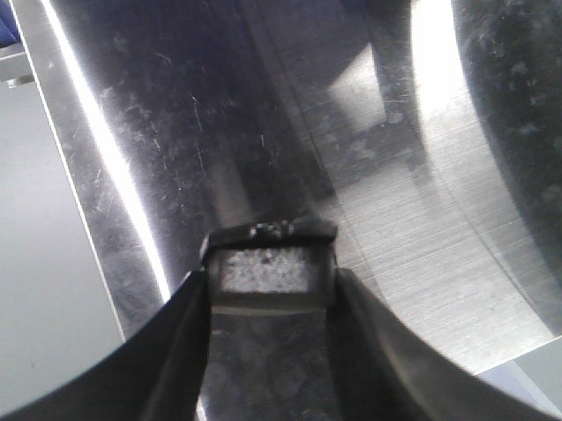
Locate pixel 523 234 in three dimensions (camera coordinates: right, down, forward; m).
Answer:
(0.164, 0.016, 0.303)

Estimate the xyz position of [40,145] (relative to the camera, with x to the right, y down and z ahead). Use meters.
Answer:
(-0.574, -0.156, 1.031)

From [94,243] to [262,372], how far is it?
0.136 m

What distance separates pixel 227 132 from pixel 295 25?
91mm

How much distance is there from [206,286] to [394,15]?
0.901 feet

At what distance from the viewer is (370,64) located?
1.004 feet

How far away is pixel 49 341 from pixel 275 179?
92.1 centimetres

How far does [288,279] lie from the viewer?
105 millimetres

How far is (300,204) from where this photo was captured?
0.295m

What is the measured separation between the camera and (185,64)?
0.297 metres

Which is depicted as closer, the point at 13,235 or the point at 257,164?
the point at 257,164

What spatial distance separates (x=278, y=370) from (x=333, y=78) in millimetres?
199

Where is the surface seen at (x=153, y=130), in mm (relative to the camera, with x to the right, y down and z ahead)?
(-86, -54, 292)

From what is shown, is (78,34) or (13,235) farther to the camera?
(13,235)

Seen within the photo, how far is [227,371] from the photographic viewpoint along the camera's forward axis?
28.4 cm

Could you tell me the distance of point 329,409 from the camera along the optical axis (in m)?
0.283

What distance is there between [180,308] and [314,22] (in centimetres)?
26.5

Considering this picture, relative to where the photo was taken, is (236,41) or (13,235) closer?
(236,41)

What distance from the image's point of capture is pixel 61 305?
100.1cm

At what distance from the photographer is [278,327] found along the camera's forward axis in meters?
0.288

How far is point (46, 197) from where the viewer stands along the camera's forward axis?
1.021m
